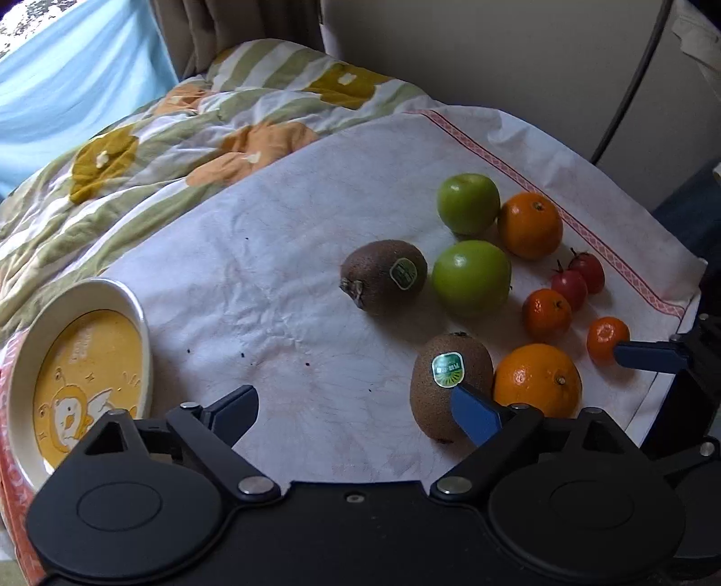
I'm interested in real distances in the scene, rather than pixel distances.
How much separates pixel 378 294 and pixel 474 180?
12.7cm

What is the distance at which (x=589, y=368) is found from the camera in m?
0.213

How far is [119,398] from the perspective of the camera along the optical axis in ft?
0.690

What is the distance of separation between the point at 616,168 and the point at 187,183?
3.145 feet

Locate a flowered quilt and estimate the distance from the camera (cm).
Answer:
(180, 135), 63.2 cm

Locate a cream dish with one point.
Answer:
(139, 334)

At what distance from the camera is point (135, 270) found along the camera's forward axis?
0.277 meters

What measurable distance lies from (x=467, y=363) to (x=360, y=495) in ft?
0.446

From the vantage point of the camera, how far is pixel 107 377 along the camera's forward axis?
21.9 centimetres

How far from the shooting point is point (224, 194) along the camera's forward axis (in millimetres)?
323

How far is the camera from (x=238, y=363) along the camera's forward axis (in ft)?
0.753

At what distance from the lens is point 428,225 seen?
0.284 metres

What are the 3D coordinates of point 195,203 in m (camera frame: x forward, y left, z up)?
(0.560, 0.301, 0.206)

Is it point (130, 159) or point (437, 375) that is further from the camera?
point (130, 159)

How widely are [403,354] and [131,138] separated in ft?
2.864

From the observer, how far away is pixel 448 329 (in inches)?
9.30

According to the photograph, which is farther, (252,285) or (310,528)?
(252,285)

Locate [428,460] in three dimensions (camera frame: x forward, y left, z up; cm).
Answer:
(19.4, -4.6, -9.2)

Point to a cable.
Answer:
[631, 90]

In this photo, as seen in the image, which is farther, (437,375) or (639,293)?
(639,293)

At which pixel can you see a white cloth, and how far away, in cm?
(270, 271), 26.7 cm
